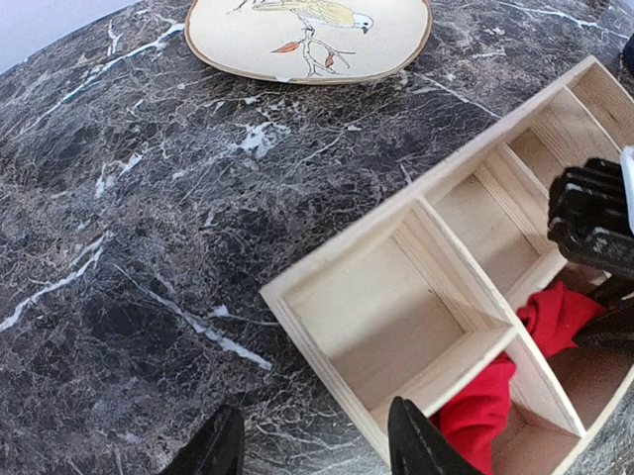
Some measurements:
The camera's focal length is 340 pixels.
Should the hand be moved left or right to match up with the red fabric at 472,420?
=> Right.
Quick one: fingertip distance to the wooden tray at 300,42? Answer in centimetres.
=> 24.6 centimetres.
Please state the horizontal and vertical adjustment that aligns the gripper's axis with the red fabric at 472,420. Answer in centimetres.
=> Right by 7.3 centimetres / down by 4.4 centimetres.
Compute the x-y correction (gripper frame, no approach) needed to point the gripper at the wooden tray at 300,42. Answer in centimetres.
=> Left by 0.8 centimetres / up by 12.8 centimetres.
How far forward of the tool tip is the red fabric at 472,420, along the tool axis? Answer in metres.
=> 0.022 metres.
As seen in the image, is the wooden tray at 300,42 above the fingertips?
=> Yes.
